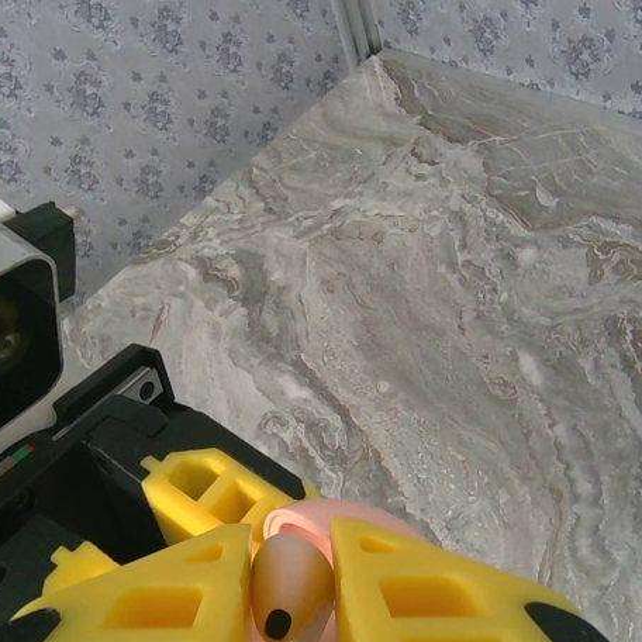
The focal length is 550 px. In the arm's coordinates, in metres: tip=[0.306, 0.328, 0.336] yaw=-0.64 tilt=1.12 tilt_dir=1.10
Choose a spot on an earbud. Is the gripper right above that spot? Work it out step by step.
Earbud: pixel (287, 583)
Where the gripper would land: (291, 546)
Gap right in the picture: about 0.002 m
Gap up in the picture: about -0.007 m
Picture right, in the arm's axes = (cos(yaw), sin(yaw)) = (cos(-0.64), sin(-0.64)) = (0.802, -0.597)
Picture up, in the arm's axes = (-sin(yaw), cos(yaw)) = (0.597, 0.802)
Move = gap right * picture right + gap up * picture up = 0.002 * (0.802, -0.597) + (-0.007) * (0.597, 0.802) = (-0.003, -0.007) m
Goal = tip + move = (0.306, 0.328) + (-0.003, -0.007) = (0.303, 0.321) m
Distance to move = sqrt((-0.003)^2 + (-0.007)^2) = 0.008 m
Lined up (within 0.02 m)? 0.008 < 0.02, so yes
